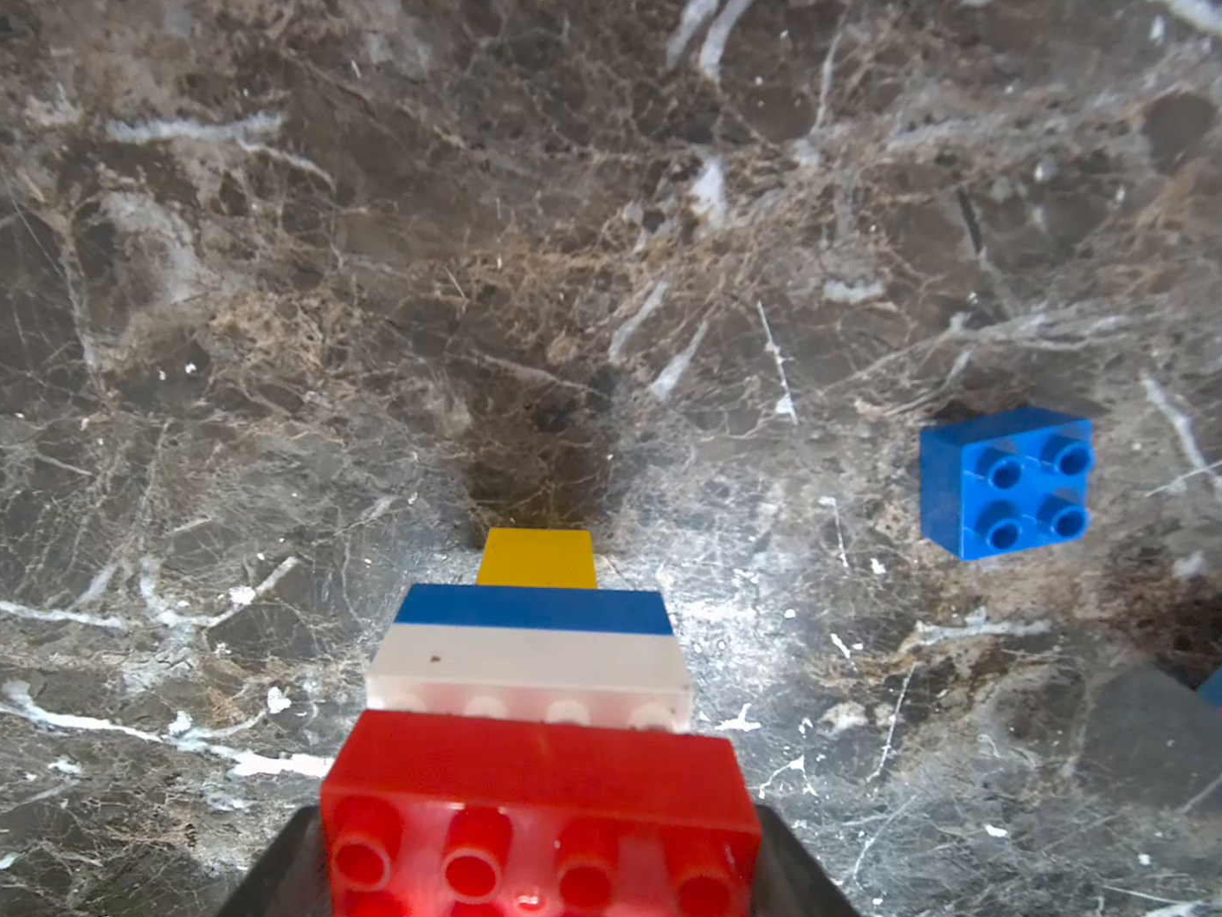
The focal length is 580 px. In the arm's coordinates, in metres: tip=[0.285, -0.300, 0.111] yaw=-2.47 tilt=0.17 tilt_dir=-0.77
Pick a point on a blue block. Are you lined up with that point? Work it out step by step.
Blue block: at (1001, 466)
Where the gripper would land: (531, 844)
Error right in the image: about 0.120 m
Error up in the image: about 0.042 m
Image right, in the arm's axes = (cos(yaw), sin(yaw)) = (cos(-2.47), sin(-2.47)) = (-0.783, -0.622)
Image up, in the arm's axes = (-sin(yaw), cos(yaw)) = (0.622, -0.783)
Move = error right * image right + error up * image up = 0.120 * (-0.783, -0.622) + 0.042 * (0.622, -0.783) = (-0.068, -0.108) m
Target = tip + move = (0.285, -0.300) + (-0.068, -0.108) = (0.217, -0.408) m
Distance to move = sqrt((-0.068)^2 + (-0.108)^2) = 0.128 m
Lined up (within 0.02 m)? 0.128 >= 0.02, so no
